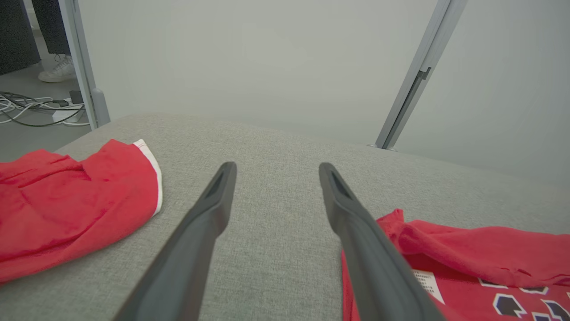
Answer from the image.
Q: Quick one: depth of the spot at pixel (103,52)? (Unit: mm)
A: 669 mm.
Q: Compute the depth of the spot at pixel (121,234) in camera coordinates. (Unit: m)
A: 0.178 m.
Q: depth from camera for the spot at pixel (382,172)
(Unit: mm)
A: 335 mm.
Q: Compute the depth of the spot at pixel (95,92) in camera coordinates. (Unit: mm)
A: 742 mm.
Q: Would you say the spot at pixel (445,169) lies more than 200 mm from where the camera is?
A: Yes.
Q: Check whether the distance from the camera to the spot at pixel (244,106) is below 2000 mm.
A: Yes.
